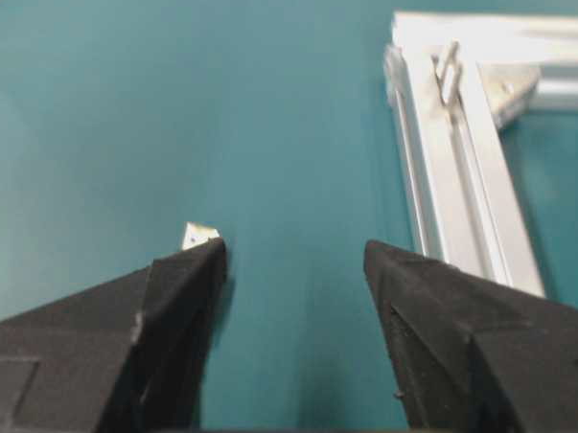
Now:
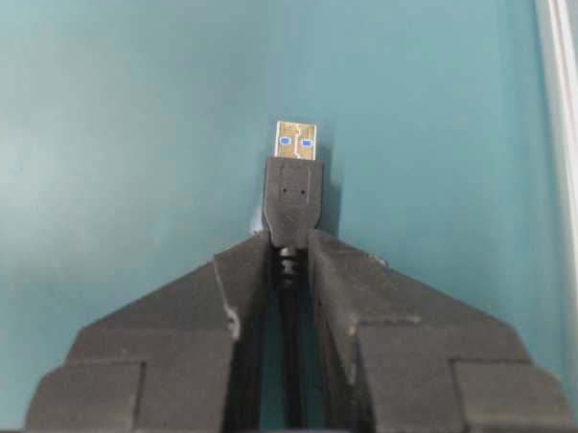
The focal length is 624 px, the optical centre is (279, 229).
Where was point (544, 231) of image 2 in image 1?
hidden
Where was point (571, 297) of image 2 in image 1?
hidden
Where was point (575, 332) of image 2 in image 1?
hidden
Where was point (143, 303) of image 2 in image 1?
on the gripper
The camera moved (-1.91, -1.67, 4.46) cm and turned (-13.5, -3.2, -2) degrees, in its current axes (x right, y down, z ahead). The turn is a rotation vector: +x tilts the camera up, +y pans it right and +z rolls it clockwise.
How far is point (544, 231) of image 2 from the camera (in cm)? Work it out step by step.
Same point in image 1: hidden, so can't triangulate
Estimated depth ≈ 15.9 cm
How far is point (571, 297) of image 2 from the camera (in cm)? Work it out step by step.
Same point in image 1: hidden, so can't triangulate
Estimated depth ≈ 15.3 cm
